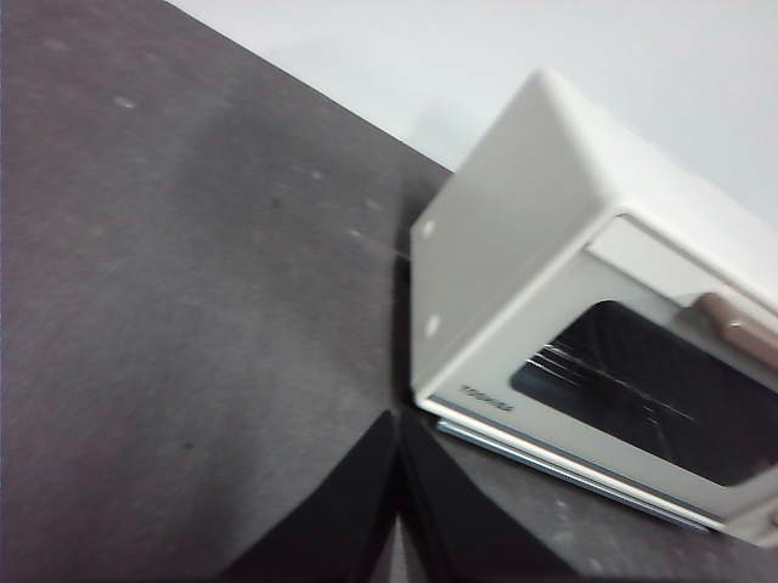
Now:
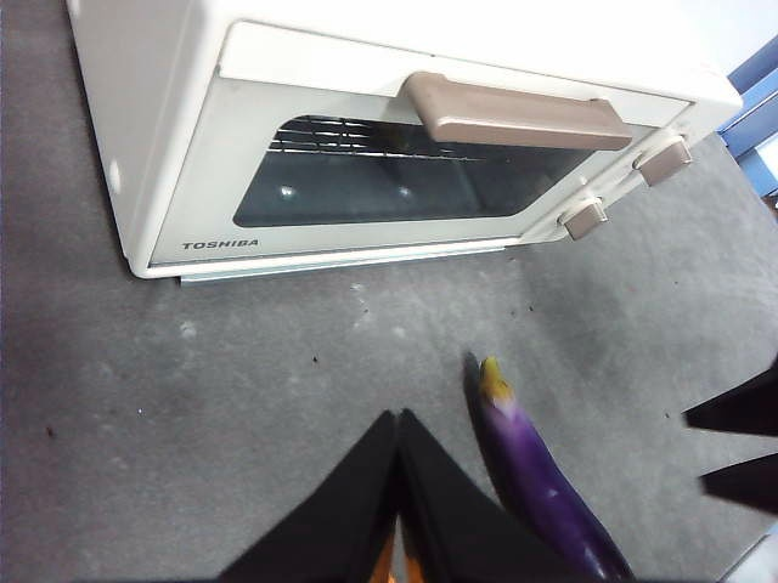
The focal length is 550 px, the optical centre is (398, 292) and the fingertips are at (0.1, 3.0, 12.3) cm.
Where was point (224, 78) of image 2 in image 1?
[585, 252]
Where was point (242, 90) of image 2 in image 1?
[589, 266]
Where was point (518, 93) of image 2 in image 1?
out of view
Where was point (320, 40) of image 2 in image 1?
[659, 245]
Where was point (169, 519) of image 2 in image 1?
out of view
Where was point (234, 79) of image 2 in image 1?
[591, 255]
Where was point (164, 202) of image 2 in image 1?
[481, 338]
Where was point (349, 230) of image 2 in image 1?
[580, 430]
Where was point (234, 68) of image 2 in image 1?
[598, 247]
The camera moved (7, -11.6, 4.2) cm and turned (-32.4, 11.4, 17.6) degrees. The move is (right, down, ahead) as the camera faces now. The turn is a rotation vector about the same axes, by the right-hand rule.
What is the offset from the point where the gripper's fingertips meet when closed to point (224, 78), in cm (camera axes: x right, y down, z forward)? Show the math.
Match in image 1: (585, 252)
Lens distortion: small
With the camera's turn undone = (585, 252) rotated by (32.4, -11.4, -17.6) degrees = (420, -155)
Disparity in y = -155 - 78 = -233 px
Pixels from centre = -155 - 292 = -447 px
Depth = (focal length × move down - pixels from centre × move ahead) / disparity = (550 × (-11.6) - (-447) × 4.2) / (-233) = (-6380 - (-1877.4)) / (-233) = -4502.6 / (-233) = 19.3 cm
Right of the camera = (x - centre x) × depth / focal length = (224 - 398) × 19.3 / 550 = -6.1 cm
Down from the camera = (y - centre y) × depth / focal length = (78 - 292) × 19.3 / 550 = -7.5 cm
From the fingertips = (right, down, depth) - fingertips = (-6.1, -7.5, 19.3) - (0.1, 3.0, 12.3) = (-6.2, -10.5, 7.0) cm
Would the fingertips close on that exact spot? no
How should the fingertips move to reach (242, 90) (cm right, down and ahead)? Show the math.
Match in image 1: (589, 266)
Lens distortion: small
With the camera's turn undone = (589, 266) rotated by (32.4, -11.4, -17.6) degrees = (428, -136)
Disparity in y = -136 - 90 = -226 px
Pixels from centre = -136 - 292 = -428 px
Depth = (focal length × move down - pixels from centre × move ahead) / disparity = (550 × (-11.6) - (-428) × 4.2) / (-226) = (-6380 - (-1797.6)) / (-226) = -4582.4 / (-226) = 20.3 cm
Right of the camera = (x - centre x) × depth / focal length = (242 - 398) × 20.3 / 550 = -5.8 cm
Down from the camera = (y - centre y) × depth / focal length = (90 - 292) × 20.3 / 550 = -7.5 cm
From the fingertips = (right, down, depth) - fingertips = (-5.8, -7.5, 20.3) - (0.1, 3.0, 12.3) = (-5.9, -10.5, 8.0) cm
Would the fingertips close on that exact spot? no
